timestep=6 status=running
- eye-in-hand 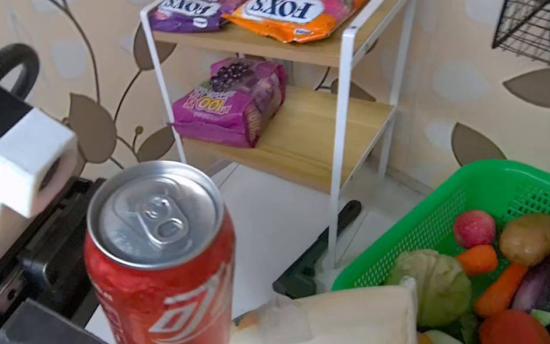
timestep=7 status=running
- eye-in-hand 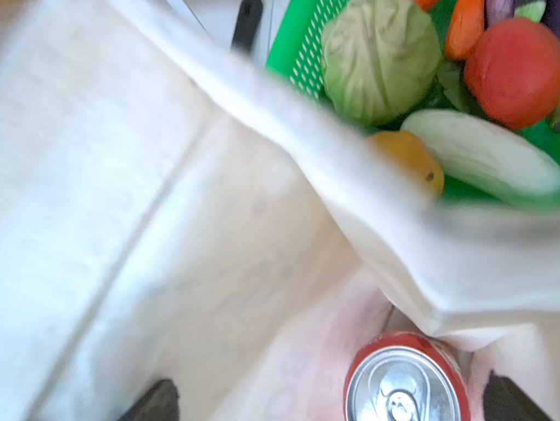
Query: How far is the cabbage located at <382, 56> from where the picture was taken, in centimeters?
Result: 25.2 cm
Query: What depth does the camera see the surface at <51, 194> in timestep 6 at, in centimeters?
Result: 15.7 cm
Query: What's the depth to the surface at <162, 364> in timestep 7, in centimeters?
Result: 10.1 cm
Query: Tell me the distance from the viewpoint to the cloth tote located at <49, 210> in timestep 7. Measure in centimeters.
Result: 7.6 cm
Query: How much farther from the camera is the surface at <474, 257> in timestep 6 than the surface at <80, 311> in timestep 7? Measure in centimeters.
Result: 51.1 cm
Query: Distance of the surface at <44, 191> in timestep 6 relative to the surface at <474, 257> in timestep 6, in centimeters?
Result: 58.7 cm
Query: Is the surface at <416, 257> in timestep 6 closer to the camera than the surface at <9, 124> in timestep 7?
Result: no
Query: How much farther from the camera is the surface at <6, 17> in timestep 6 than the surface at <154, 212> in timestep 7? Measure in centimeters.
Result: 44.2 cm
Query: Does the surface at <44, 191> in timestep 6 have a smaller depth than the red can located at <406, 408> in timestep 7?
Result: yes
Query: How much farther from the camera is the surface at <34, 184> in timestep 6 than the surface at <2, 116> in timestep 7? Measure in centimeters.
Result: 6.7 cm
